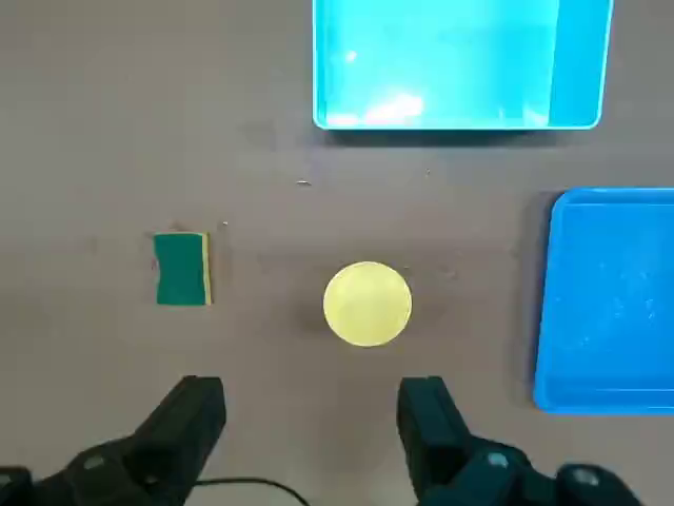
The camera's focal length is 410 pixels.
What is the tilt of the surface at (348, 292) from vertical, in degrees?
89°
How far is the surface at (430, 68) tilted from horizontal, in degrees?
0°
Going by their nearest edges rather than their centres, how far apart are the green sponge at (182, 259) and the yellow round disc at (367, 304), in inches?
6.6 inches
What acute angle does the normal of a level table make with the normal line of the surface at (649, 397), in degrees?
55°
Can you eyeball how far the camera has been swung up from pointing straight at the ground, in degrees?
11°
